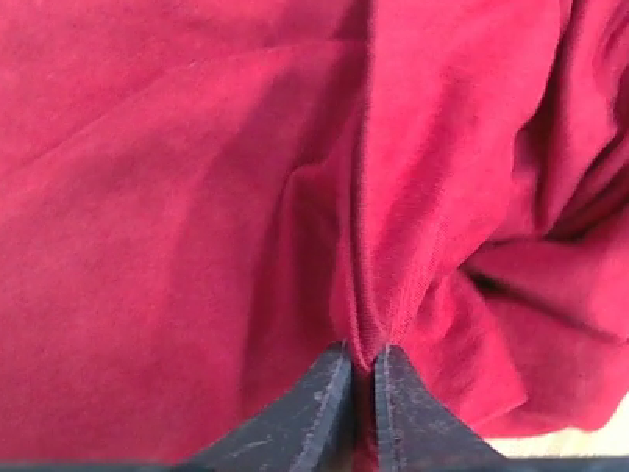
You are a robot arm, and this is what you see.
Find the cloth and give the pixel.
(200, 216)
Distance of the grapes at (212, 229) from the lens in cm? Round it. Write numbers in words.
not in view
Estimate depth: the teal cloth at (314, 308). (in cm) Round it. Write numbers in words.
not in this picture
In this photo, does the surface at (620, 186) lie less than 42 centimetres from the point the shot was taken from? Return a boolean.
true
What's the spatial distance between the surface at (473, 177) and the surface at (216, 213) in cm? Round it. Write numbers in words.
eight centimetres
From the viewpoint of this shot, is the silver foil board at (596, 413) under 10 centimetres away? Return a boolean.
not visible
